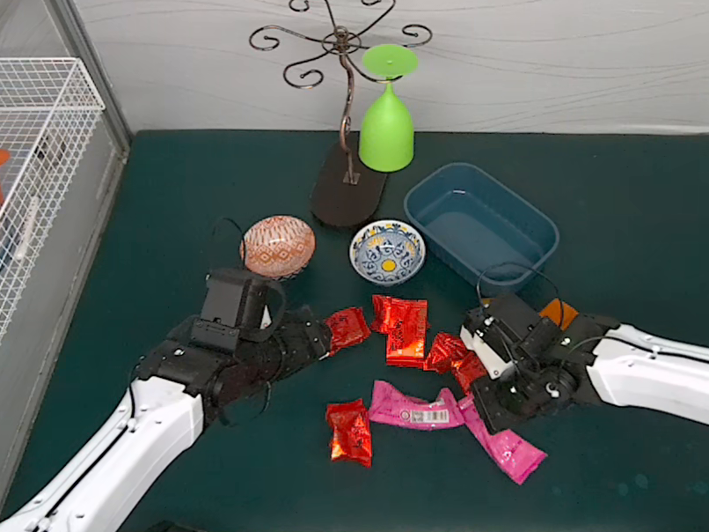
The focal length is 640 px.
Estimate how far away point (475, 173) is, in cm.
110.6
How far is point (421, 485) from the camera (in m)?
0.838
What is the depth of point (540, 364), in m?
0.647
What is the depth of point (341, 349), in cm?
94.9
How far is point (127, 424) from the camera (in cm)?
52.0
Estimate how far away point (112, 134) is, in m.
1.224
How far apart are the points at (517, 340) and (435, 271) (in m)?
0.356
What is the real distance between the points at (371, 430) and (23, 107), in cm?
61.8
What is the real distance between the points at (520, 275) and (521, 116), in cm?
38.2
